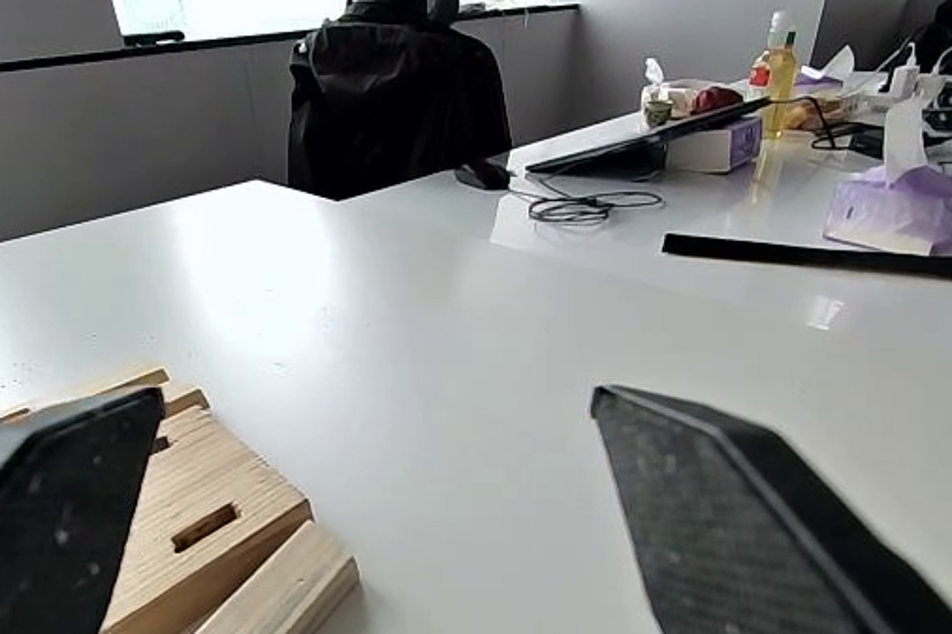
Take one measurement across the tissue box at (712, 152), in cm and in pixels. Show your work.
Actual span ≈ 14.5 cm
Edges: (669, 165), (761, 138)
Span in pixels = √((761 − 669)² + (165 − 138)²) = 96 px
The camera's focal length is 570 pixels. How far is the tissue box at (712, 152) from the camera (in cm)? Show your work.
Distance = focal length × actual span / span in pixels = 570 × 14.5 / 96 = 86.1 cm
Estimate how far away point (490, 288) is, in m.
0.58
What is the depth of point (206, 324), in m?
0.56
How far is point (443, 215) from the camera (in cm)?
81.2
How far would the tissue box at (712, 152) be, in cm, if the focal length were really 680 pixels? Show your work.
Distance = focal length × actual span / span in pixels = 680 × 14.5 / 96 = 102.7 cm
